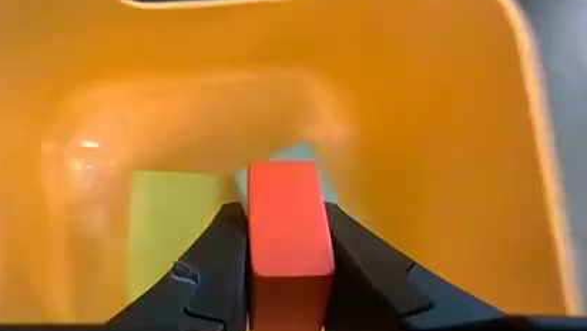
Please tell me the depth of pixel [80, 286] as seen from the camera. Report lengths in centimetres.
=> 15
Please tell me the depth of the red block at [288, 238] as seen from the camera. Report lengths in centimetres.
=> 9
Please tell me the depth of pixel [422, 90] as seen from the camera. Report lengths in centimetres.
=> 15
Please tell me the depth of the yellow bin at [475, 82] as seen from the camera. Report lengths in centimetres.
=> 13
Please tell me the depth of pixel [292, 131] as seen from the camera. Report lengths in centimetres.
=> 18
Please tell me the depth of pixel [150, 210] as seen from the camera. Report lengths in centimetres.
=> 15
